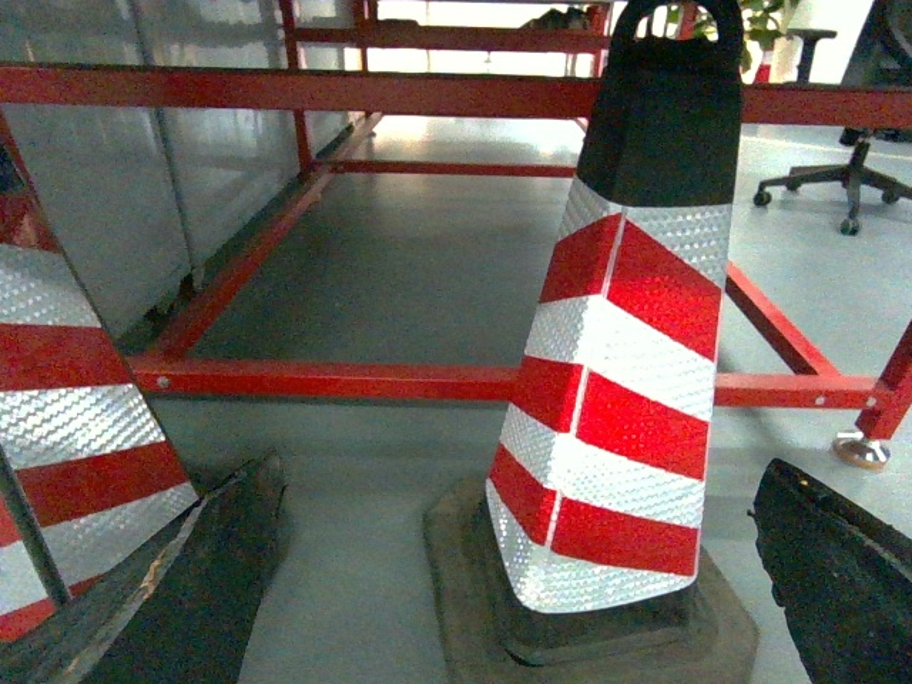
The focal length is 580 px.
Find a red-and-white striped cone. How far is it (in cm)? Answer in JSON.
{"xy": [600, 462], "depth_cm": 52.8}
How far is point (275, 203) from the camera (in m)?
1.782
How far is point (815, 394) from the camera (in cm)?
88.2
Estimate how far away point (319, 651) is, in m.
0.652
